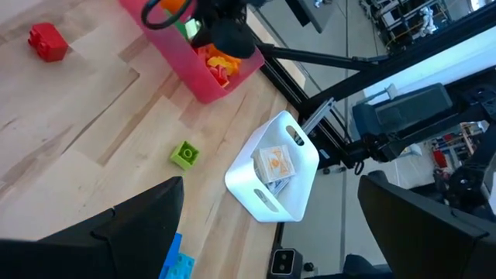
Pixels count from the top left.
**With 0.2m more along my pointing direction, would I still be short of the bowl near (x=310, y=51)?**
No bowl in view, so I can't say.

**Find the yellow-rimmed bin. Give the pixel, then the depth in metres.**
I can't find the yellow-rimmed bin in this picture.

